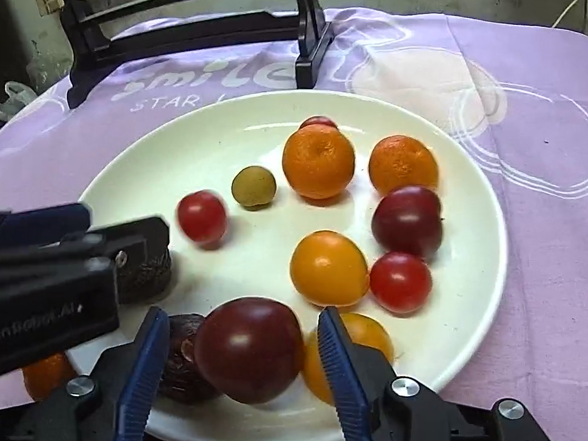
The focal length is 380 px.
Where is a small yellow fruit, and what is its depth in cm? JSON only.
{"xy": [254, 187], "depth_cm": 22.8}
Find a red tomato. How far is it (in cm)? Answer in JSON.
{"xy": [399, 277], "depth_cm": 15.6}
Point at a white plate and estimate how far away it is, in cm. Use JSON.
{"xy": [197, 151], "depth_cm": 28.3}
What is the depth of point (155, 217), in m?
0.227
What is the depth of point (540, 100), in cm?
24.4
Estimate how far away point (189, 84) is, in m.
0.402
